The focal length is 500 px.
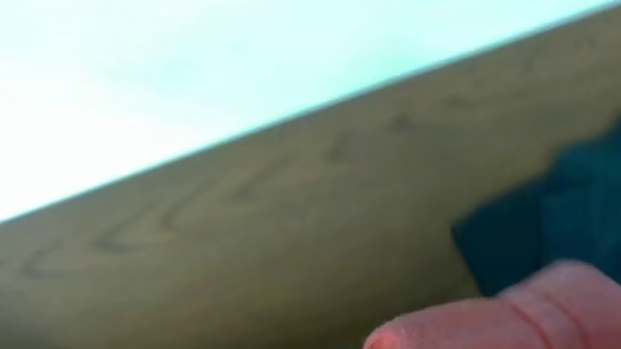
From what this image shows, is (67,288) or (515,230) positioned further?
(67,288)

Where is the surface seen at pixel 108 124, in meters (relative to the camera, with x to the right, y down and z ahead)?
(-0.250, -0.062, 0.668)

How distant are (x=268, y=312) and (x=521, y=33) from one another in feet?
1.602

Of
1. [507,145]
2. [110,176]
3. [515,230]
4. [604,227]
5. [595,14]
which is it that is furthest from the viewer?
[110,176]

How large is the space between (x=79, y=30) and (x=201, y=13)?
0.127m

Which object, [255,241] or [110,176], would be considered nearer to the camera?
[255,241]

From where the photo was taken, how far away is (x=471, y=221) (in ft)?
1.755

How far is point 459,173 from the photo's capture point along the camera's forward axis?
581 mm

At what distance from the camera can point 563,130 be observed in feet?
1.856

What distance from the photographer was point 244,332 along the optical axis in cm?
56.0

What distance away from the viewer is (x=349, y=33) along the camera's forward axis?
24.44 inches

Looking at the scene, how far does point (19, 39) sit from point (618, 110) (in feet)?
2.188

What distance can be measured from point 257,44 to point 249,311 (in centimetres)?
31.2

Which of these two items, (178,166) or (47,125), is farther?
(178,166)

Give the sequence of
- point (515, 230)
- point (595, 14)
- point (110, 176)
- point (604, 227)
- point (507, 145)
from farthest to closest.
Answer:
point (110, 176) > point (595, 14) > point (507, 145) > point (515, 230) > point (604, 227)

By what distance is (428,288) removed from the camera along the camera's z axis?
51.6 centimetres

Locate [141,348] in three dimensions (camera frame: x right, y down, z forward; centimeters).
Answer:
(-19.3, 20.1, 59.3)

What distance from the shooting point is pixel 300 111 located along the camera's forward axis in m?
0.704

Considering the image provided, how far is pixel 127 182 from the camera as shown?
0.758 metres

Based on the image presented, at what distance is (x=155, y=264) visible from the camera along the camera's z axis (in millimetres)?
655

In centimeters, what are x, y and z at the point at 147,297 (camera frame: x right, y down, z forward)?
(-19.7, 15.1, 63.1)

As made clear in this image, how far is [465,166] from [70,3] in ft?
1.499

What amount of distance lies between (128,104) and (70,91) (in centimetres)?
6.3
